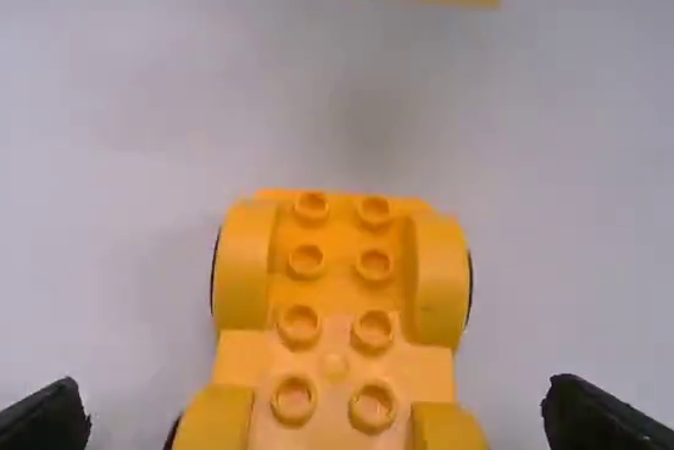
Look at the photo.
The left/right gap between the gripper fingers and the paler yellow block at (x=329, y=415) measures 0.003 m to the right.
